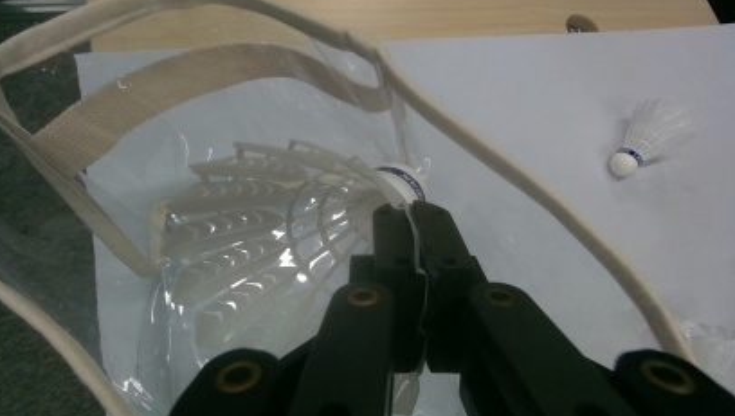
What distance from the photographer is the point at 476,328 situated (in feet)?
0.227

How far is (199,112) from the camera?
33.0 centimetres

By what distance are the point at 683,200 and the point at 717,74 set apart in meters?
0.206

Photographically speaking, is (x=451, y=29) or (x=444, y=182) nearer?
(x=444, y=182)

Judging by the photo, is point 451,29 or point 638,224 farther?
point 451,29

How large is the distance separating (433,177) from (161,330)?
0.828ft

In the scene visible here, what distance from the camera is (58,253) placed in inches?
11.54

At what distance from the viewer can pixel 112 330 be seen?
27.5cm

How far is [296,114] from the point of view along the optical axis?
349 millimetres

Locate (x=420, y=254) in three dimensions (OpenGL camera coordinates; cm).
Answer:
(1.2, -1.1, -9.1)

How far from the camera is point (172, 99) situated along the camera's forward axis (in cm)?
20.7

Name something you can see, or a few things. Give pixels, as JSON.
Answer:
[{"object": "white shuttlecock", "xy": [258, 229]}]

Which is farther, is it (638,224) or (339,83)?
(638,224)

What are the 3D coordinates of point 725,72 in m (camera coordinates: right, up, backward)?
(0.462, 0.175, -0.501)

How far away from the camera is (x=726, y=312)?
39.4 cm

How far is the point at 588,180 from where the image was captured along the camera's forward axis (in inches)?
15.86

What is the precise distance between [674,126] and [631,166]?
0.182 ft

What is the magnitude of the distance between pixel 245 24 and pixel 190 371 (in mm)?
303
